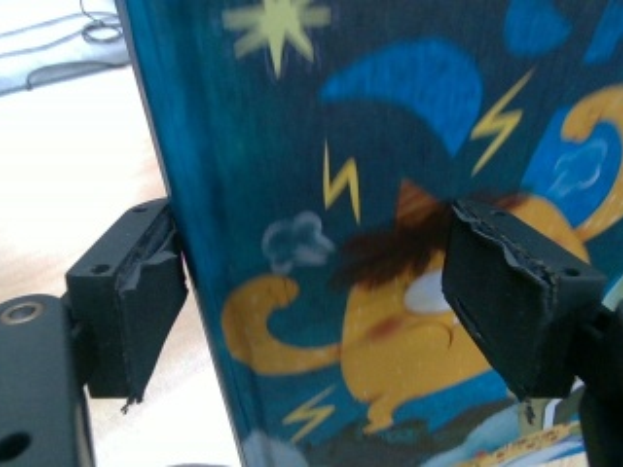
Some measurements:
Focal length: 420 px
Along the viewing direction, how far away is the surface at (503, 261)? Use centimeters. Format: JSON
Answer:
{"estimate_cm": 7.9}
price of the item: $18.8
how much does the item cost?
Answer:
the item costs $18.8.
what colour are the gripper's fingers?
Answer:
the gripper's fingers are black.
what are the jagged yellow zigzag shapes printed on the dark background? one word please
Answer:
lightning
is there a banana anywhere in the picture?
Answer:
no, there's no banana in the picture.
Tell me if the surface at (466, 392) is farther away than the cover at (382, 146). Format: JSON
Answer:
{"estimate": true}
